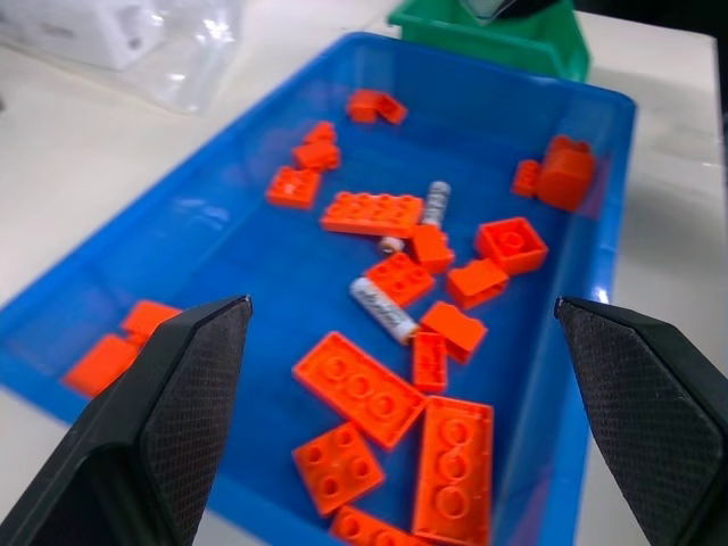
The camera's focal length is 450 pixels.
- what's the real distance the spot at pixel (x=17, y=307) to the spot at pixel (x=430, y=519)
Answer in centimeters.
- 19.2cm
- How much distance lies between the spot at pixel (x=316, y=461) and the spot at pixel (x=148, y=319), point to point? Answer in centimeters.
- 11.5cm
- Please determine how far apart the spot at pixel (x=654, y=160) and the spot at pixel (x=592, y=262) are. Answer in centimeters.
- 23.6cm
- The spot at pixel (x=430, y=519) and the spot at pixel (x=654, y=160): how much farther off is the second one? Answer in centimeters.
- 20.0cm
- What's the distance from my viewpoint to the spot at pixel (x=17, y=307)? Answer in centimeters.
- 18.6cm
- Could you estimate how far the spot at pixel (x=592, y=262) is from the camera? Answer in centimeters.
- 21.2cm
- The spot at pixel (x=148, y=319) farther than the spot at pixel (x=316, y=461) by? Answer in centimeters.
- 3.8cm
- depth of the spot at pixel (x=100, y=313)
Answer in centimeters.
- 22.0cm
